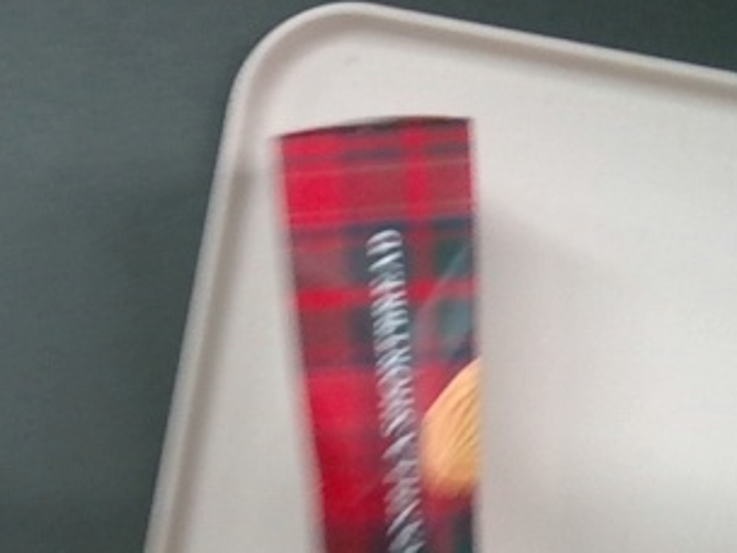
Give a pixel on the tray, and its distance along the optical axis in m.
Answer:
(733, 447), 0.301 m

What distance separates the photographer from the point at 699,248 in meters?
0.302

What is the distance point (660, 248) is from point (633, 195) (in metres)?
0.018

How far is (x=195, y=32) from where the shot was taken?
0.951ft

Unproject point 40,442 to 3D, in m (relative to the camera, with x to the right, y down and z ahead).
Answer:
(-0.104, 0.052, 0.284)

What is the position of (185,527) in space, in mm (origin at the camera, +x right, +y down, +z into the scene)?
(-58, 80, 288)

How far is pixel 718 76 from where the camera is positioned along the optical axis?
11.86 inches

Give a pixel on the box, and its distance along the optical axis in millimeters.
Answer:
[389, 396], 197 millimeters

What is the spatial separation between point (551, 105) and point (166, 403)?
149mm

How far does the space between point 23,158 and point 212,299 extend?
73 mm

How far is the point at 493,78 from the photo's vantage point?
298 millimetres

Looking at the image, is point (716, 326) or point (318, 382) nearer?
point (318, 382)

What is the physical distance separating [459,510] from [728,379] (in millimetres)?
136

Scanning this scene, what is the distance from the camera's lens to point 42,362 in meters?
0.285

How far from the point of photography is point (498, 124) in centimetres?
29.8

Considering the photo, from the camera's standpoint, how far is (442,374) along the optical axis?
198mm

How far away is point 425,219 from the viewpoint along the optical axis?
196 mm

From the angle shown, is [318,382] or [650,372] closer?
[318,382]
